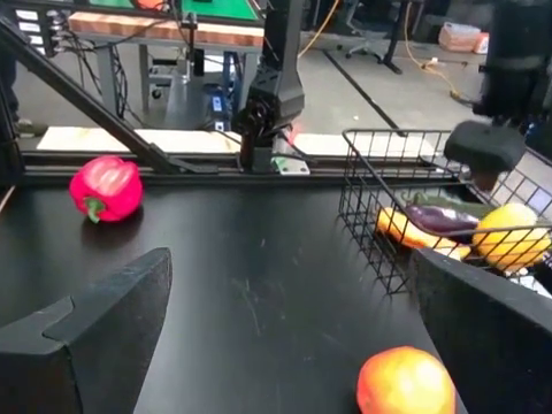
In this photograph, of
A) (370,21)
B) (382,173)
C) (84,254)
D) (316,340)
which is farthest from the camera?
(370,21)

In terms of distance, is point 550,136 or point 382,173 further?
point 550,136

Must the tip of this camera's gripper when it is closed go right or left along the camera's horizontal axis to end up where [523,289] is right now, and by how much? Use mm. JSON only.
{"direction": "right", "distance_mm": 45}

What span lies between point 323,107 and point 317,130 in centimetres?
46.7

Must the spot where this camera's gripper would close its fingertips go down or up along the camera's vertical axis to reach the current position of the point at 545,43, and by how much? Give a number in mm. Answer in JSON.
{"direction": "up", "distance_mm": 159}

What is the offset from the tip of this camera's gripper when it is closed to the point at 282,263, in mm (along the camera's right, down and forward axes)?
(0, 54, 363)

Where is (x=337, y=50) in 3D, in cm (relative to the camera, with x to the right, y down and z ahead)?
(71.0, -182.3, 436.4)

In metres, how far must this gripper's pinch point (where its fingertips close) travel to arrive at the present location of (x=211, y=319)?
0.31

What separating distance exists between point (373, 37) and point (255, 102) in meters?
4.35

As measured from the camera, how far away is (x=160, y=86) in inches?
104.93

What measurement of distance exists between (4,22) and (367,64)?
4.22 meters

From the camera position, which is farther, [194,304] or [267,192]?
[267,192]

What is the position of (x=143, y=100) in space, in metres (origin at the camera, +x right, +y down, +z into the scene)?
(-0.878, -0.701, 2.442)

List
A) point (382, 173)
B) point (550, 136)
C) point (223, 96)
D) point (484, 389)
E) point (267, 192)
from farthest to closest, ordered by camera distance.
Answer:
point (550, 136) > point (223, 96) > point (382, 173) > point (267, 192) > point (484, 389)

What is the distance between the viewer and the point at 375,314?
0.43m

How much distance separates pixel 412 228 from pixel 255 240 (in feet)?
0.68

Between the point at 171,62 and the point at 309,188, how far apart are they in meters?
2.70

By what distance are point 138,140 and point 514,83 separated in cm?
45.5

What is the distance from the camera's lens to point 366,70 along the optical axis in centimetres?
396.1

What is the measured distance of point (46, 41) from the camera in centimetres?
139.4

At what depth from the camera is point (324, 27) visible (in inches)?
164.57

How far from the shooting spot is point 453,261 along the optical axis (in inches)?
3.77

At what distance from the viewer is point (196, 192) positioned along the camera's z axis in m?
0.57

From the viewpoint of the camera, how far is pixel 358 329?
1.343ft

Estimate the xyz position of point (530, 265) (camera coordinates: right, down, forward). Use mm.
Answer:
(345, 79, 518)

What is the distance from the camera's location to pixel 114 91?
1476 millimetres

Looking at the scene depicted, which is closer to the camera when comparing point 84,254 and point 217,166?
point 84,254
